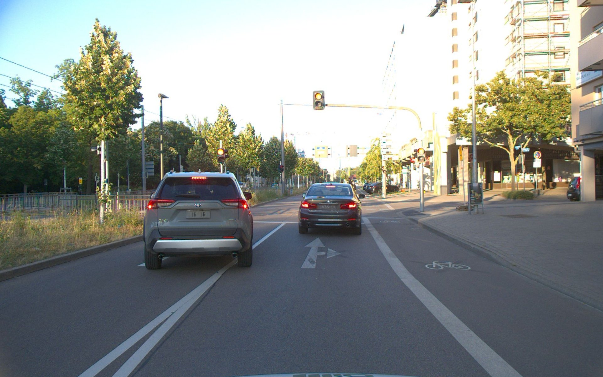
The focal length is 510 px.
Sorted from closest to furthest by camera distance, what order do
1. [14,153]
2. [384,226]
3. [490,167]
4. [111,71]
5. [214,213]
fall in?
[214,213] < [111,71] < [384,226] < [490,167] < [14,153]

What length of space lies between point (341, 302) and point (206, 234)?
2653 millimetres

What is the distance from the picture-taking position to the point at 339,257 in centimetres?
1023

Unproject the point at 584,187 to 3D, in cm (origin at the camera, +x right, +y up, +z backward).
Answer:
(1454, -12, -2650)

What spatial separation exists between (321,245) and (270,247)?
1.29 metres

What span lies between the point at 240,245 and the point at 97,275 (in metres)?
2.31

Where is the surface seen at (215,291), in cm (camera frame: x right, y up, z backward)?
(-132, -147, -736)

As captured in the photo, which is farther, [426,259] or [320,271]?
[426,259]

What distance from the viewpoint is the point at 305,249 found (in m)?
11.3

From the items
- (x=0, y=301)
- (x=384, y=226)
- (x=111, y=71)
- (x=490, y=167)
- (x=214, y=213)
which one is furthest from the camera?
(x=490, y=167)

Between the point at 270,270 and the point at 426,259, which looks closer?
the point at 270,270

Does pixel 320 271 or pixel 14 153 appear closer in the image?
pixel 320 271

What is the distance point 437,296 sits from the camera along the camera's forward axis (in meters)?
6.70

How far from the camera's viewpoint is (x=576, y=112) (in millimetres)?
26877

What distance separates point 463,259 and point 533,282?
2.25 meters

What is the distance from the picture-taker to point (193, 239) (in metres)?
7.98

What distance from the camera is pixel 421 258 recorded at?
10.1 metres

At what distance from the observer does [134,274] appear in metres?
8.24

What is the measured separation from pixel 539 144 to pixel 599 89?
23460 mm

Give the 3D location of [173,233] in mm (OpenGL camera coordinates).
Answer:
(-2085, -725, -7948)

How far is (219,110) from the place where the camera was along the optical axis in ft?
119

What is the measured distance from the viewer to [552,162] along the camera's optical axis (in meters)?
56.0

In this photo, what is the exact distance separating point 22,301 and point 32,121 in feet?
233
